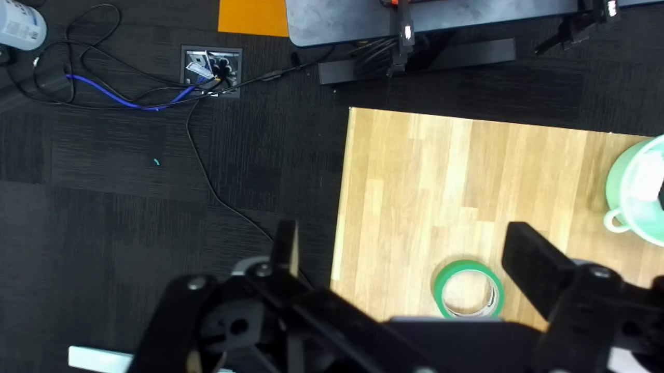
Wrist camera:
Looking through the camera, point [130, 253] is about 1.470 metres away.
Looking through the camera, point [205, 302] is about 0.099 metres away.
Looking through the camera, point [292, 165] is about 1.365 metres away.
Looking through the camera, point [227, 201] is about 1.405 metres away.
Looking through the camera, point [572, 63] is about 1.257 metres away.
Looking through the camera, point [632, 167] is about 0.513 metres away.
